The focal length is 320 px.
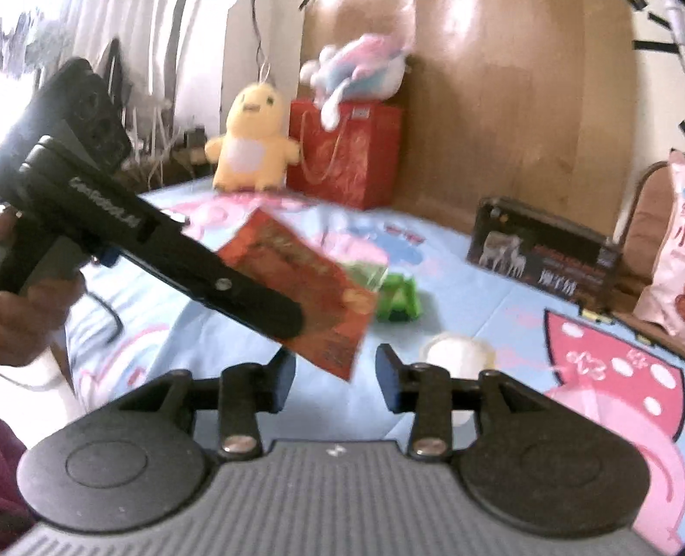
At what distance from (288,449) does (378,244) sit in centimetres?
36.5

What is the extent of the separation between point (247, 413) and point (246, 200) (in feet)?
1.688

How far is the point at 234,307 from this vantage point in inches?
4.37

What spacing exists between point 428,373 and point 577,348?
0.241 metres

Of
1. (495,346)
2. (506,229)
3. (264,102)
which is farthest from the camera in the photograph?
(264,102)

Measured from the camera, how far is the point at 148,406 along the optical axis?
6.7cm

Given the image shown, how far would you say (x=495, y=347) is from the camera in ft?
0.764

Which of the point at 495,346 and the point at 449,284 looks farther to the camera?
the point at 449,284

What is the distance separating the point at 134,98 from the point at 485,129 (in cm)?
85.8

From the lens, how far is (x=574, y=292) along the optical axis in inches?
12.35

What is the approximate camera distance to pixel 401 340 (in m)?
0.237

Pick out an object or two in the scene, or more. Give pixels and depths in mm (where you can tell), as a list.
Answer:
- red packet (308, 282)
- red gift bag (347, 153): 535 mm
- dark open box (541, 253): 329 mm
- yellow chick toy (252, 140): 536 mm
- white round container (457, 354)
- plush toy (360, 70): 435 mm

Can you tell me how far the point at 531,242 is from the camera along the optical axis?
334mm

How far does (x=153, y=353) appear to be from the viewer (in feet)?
0.636

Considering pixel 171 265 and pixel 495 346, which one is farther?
pixel 495 346

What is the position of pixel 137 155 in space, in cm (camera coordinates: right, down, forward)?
(-55.4, -33.3, 69.9)

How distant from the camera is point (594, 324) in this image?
27.3cm

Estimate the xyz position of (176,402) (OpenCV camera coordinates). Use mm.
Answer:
(-40, 31, 67)
